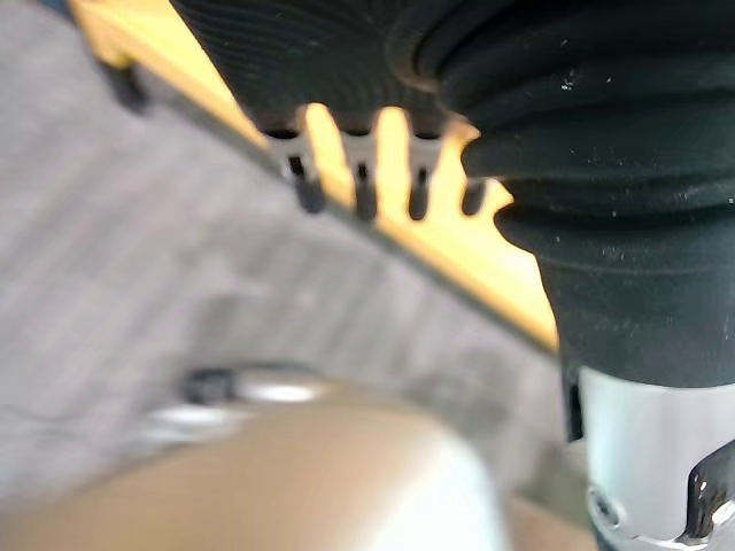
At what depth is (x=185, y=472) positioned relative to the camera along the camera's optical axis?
13.3cm

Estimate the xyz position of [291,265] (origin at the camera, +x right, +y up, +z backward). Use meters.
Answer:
(-0.140, 0.032, -0.565)

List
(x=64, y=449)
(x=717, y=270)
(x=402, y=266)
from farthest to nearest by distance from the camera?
(x=402, y=266)
(x=64, y=449)
(x=717, y=270)

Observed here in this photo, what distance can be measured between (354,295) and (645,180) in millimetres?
543

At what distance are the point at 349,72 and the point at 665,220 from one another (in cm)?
6.3

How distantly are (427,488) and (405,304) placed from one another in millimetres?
463

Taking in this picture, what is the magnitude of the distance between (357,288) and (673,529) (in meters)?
0.503

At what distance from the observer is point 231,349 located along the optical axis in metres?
0.512

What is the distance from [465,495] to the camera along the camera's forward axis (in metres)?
0.165

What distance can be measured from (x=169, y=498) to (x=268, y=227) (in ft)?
1.590

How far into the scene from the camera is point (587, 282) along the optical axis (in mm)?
68

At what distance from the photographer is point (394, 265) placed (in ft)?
2.030

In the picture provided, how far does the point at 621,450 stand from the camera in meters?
0.091

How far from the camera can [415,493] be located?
0.150 meters

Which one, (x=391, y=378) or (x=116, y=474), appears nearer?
(x=116, y=474)

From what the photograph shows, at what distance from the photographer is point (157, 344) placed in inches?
19.10

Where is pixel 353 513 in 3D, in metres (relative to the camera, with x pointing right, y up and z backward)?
(-0.009, -0.090, -0.138)

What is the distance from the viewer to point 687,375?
0.226 feet

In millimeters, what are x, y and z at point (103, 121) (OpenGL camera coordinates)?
(-420, 253, -535)

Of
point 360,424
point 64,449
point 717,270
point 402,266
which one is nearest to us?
point 717,270

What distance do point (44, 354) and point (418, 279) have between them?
1.784ft
